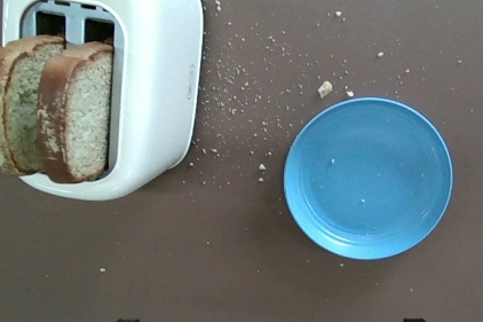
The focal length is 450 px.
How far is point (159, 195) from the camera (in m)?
0.56
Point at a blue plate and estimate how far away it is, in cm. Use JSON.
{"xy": [367, 166], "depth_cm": 53.8}
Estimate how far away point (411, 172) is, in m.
0.54
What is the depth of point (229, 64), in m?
0.52
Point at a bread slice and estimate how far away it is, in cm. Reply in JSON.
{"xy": [74, 93], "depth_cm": 32.0}
